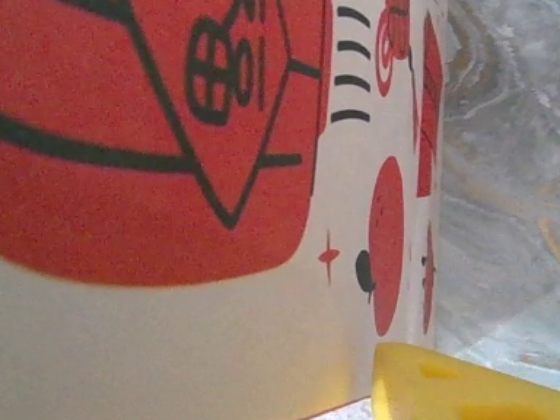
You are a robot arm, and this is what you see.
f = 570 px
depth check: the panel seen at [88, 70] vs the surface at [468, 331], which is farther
It's the surface at [468, 331].
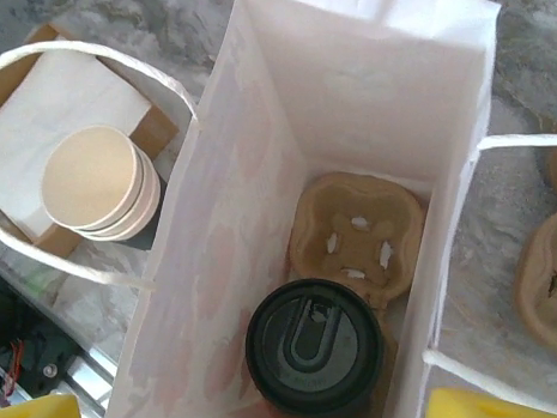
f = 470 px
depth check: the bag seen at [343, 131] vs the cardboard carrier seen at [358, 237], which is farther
It's the cardboard carrier.
